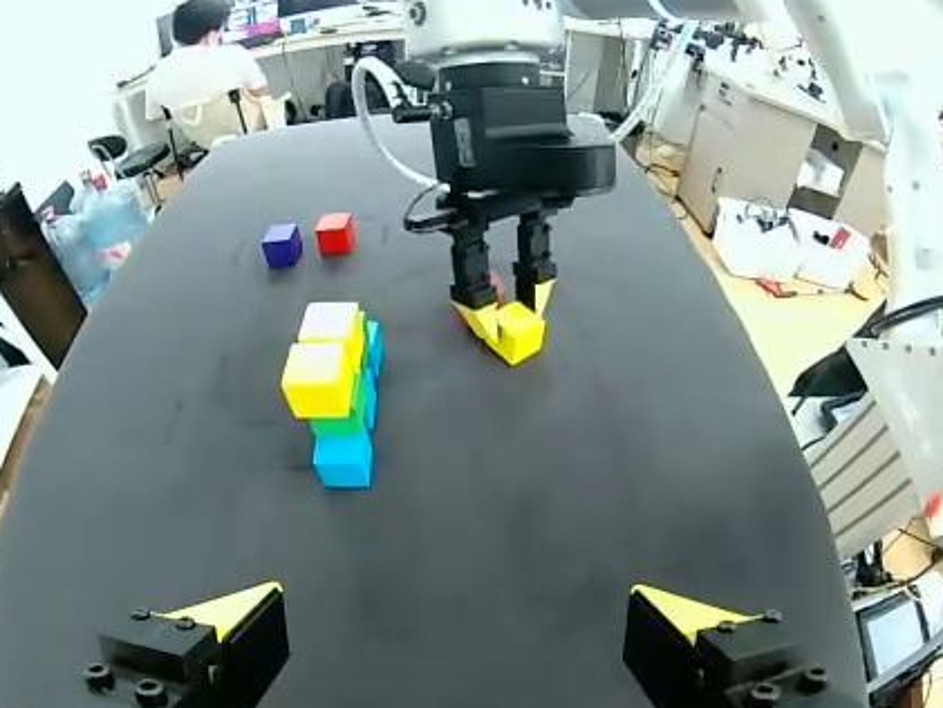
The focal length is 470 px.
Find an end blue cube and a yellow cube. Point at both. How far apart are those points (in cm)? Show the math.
End blue cube: at (339, 455), depth ≈ 27.5 cm
Yellow cube: at (321, 375), depth ≈ 23.8 cm
Offset across the image ≈ 4.4 cm
Depth offset = 27.5 − 23.8 = 3.7 cm
Distance = √(offset across the image² + depth offset²) = √(4.4² + 3.7²) = 5.7 cm
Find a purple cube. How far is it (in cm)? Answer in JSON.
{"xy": [281, 240], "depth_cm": 41.0}
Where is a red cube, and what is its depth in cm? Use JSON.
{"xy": [334, 231], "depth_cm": 41.9}
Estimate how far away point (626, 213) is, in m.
0.49
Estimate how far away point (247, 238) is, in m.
0.47
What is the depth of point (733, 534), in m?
0.27
